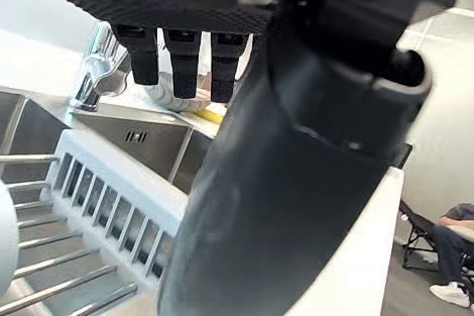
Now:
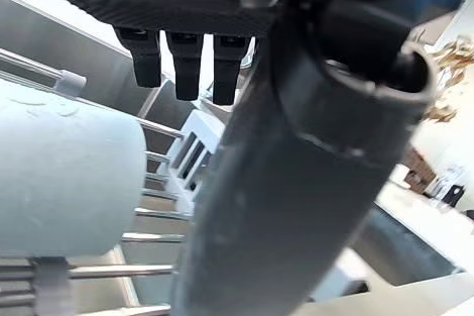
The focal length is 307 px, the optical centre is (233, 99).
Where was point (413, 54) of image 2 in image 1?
on the gripper
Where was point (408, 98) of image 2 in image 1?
on the gripper
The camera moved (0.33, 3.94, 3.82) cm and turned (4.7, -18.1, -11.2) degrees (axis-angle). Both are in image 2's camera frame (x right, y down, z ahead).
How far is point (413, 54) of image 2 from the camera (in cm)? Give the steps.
Match in image 1: it moves with the camera, so can't triangulate
Depth by eye ~ 6.0 cm
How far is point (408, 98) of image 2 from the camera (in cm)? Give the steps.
Match in image 1: it moves with the camera, so can't triangulate
Depth by eye ~ 5.5 cm
